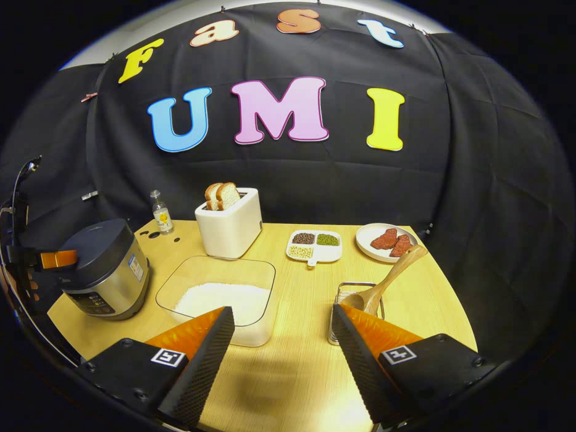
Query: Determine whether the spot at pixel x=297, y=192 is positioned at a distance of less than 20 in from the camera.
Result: No
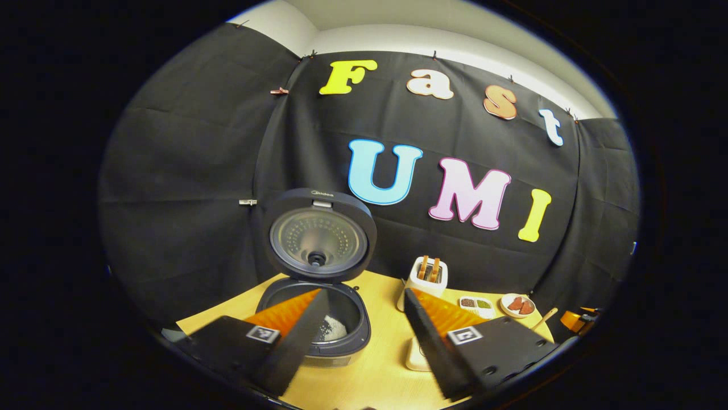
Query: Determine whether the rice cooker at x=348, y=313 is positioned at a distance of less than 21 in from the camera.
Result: Yes
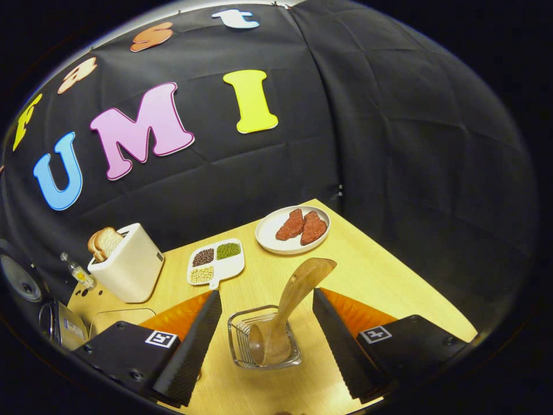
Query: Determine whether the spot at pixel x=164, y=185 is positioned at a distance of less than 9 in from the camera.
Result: No
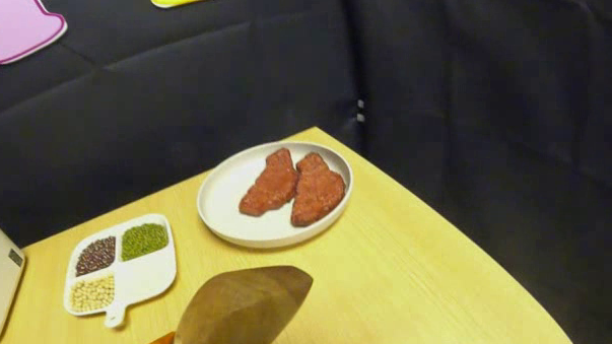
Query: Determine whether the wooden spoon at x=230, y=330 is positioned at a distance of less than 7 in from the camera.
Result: Yes
